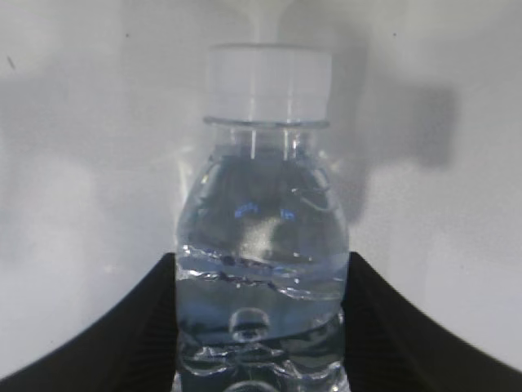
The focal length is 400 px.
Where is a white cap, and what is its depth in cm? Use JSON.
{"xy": [268, 82], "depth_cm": 13.0}
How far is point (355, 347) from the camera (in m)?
0.10
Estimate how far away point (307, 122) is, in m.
0.13
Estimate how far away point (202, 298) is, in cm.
9.7
